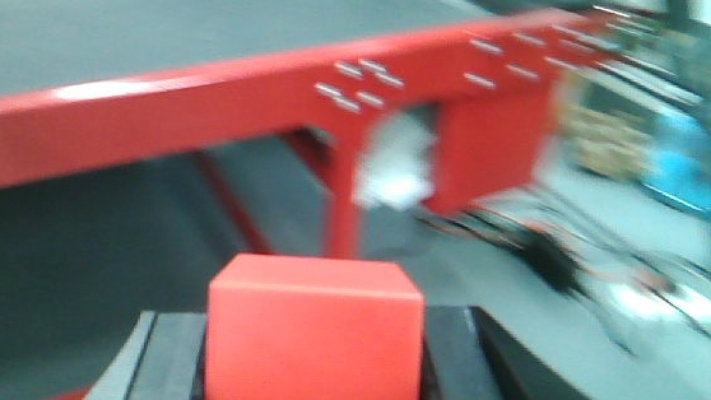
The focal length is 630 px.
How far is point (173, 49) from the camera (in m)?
0.876
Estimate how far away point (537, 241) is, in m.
1.603
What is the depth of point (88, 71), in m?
0.804
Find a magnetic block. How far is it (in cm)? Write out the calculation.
Pixel: (316, 338)
Opposite edges: (207, 373), (418, 384)
Apparent size = √((418 - 207)² + (384 - 373)²) = 211 px
Physical size ≈ 3.4 cm
Depth = focal length × physical size / apparent size = 630 × 3.4 / 211 = 10.2 cm
